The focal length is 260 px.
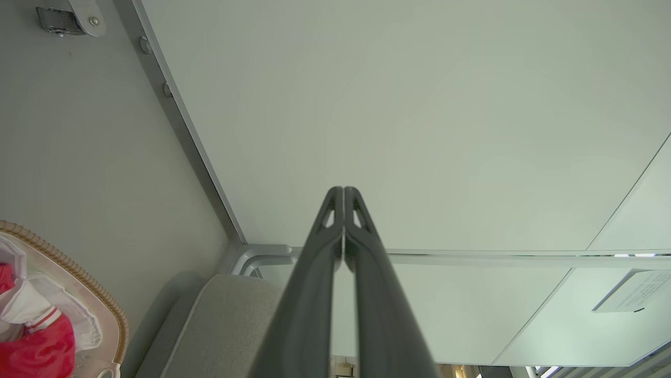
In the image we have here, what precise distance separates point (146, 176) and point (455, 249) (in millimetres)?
867

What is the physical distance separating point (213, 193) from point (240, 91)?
1.328ft

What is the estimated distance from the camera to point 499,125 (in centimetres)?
53.4

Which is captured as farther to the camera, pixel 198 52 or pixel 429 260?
pixel 429 260

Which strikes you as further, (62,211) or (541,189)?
(541,189)

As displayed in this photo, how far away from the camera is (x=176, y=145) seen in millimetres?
670

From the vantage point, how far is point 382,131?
58.2 cm

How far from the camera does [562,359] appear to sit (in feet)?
3.646

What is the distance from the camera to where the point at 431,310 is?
1.008 meters

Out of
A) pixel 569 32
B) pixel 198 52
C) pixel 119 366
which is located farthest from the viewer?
pixel 198 52

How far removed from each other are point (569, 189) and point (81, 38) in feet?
3.555

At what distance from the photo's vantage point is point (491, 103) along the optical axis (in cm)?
50.9

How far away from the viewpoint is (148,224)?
0.576 m

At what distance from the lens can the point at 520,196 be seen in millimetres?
634

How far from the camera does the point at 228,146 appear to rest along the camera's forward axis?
2.126 feet

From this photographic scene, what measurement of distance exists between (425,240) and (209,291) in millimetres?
624

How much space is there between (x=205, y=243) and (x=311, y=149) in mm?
461

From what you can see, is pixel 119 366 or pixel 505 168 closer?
pixel 119 366

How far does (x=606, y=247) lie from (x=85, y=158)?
1316 millimetres

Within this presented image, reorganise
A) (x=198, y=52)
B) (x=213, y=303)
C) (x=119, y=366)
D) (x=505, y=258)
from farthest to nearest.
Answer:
(x=505, y=258) > (x=213, y=303) > (x=198, y=52) > (x=119, y=366)

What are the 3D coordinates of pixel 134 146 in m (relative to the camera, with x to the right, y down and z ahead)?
(-0.439, -0.073, 0.543)

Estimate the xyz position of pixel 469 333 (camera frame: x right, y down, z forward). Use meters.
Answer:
(0.587, 0.669, 1.084)

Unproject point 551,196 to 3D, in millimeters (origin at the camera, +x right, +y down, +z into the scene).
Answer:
(543, 40, 621)
